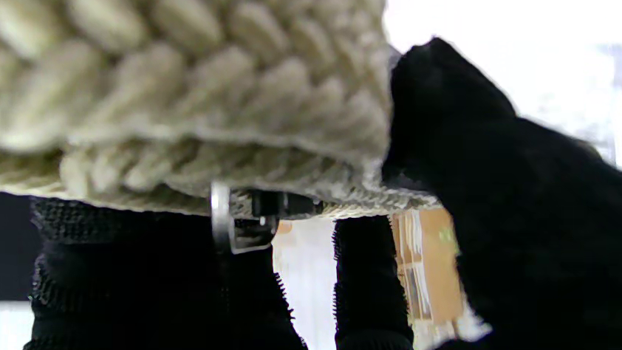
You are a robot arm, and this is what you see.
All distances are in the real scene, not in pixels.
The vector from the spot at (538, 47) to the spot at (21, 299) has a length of eleven inches.
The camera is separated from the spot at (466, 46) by nine inches.
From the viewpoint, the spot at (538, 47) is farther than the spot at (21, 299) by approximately three inches.
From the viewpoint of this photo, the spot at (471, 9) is eight inches away.
